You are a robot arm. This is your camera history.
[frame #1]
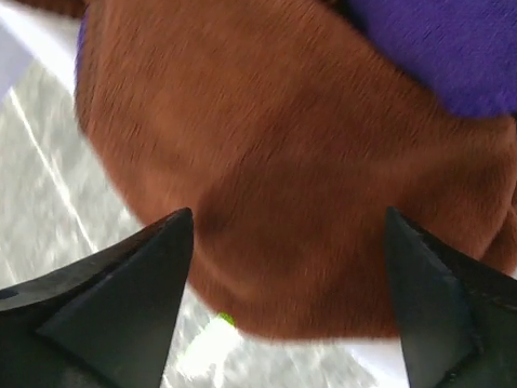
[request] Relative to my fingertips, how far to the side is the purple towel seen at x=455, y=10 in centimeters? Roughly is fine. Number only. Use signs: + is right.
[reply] +4
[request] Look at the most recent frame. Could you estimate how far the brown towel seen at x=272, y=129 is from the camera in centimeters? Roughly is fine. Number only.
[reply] 14
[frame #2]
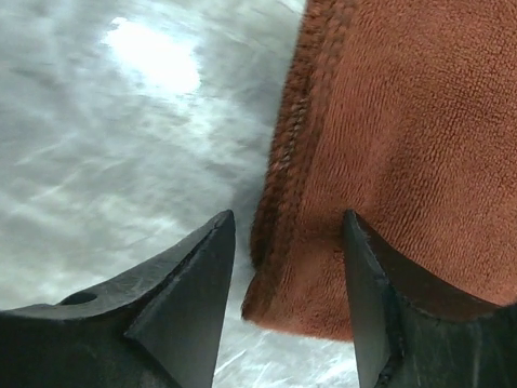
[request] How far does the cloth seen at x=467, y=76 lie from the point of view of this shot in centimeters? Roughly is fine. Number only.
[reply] 13
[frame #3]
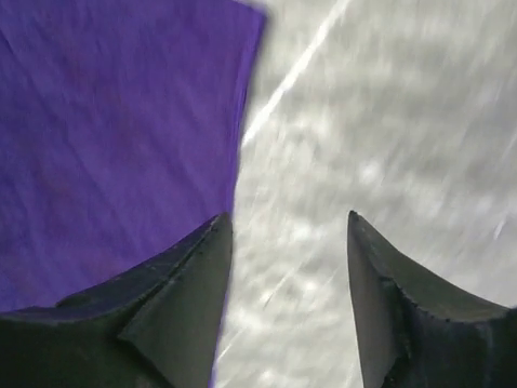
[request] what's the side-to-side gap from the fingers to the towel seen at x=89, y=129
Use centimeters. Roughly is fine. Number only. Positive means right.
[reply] -12
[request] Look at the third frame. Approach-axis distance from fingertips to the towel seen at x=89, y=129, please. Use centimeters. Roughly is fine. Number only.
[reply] 9
